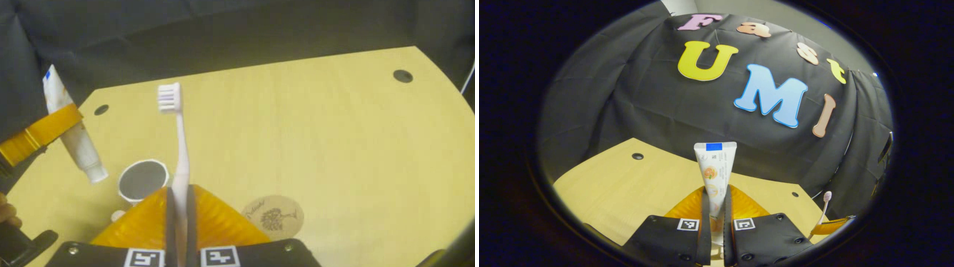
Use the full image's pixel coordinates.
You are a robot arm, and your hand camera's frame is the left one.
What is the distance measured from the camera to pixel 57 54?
0.681m

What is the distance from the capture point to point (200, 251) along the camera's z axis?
8.2 cm

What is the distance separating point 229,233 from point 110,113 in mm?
609

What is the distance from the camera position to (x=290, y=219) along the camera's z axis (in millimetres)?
283

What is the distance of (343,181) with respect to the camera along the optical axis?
0.312m

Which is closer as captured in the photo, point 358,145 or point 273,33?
point 358,145

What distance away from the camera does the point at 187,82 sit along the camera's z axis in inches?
24.66

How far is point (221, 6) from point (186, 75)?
0.917 ft

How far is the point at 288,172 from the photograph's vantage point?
345 mm

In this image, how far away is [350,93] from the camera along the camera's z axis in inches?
17.60

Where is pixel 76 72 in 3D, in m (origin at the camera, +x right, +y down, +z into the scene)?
(-0.658, -0.269, 0.747)

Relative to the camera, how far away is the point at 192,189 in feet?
0.475

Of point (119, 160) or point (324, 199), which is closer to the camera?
point (324, 199)

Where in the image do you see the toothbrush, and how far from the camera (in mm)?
(184, 169), 155 mm

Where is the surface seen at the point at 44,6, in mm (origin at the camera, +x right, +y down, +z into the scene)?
(-717, -530, 511)

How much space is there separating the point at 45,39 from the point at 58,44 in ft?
0.286

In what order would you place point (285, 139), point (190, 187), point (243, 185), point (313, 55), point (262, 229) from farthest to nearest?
1. point (313, 55)
2. point (285, 139)
3. point (243, 185)
4. point (262, 229)
5. point (190, 187)

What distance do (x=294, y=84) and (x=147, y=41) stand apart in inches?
18.17
